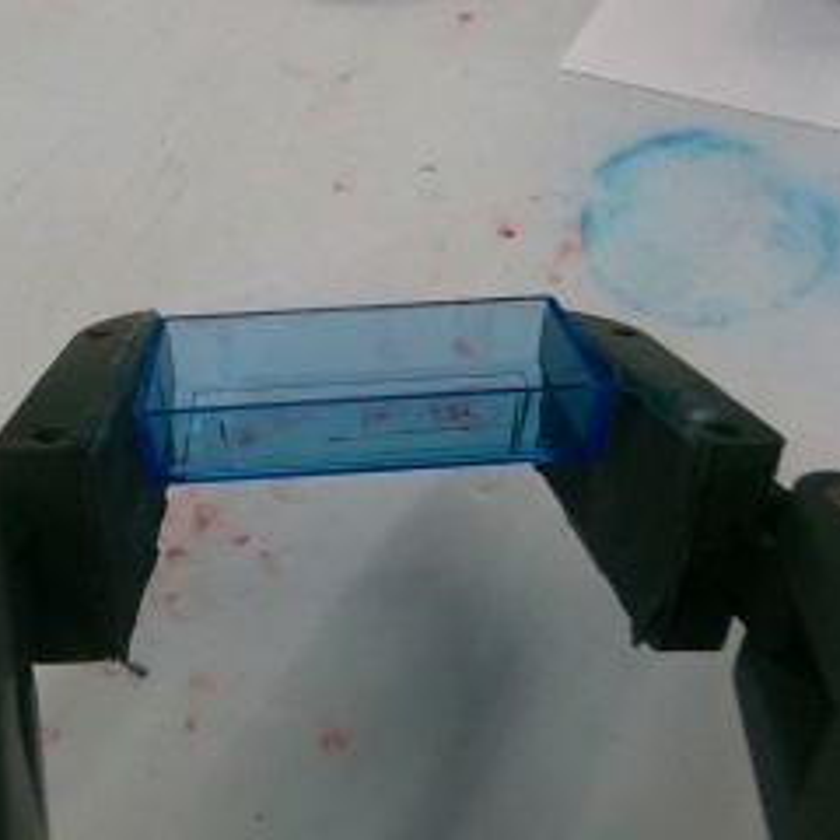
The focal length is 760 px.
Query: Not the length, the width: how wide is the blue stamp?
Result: 4.6 centimetres
